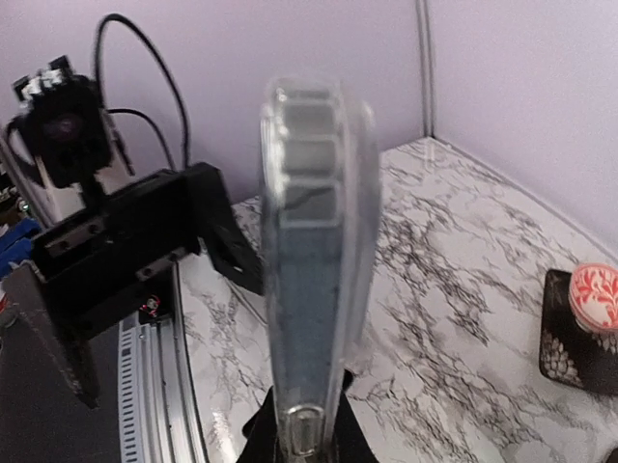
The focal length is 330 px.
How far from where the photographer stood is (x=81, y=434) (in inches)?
14.16

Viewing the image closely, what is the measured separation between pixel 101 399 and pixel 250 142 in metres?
0.609

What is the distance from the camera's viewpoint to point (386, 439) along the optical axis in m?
0.317

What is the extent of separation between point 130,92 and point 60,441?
662 mm

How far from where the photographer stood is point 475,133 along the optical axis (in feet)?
2.337

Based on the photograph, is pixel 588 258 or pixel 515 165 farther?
pixel 515 165

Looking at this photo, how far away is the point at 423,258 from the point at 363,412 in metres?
0.273

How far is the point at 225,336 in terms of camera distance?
0.476 m

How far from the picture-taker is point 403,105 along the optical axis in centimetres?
83.2

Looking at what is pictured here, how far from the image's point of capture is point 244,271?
0.155 m

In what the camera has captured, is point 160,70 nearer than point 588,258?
No

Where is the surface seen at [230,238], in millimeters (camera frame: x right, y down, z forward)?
(-34, 5, 157)

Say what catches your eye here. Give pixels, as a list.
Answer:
- cased phone (314,260)

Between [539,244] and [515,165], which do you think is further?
[515,165]

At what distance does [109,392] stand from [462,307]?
21.66 inches

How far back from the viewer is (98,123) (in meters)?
0.133

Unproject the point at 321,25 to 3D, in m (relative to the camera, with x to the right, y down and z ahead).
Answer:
(0.045, -0.457, 0.652)

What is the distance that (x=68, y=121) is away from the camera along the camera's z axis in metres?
0.120
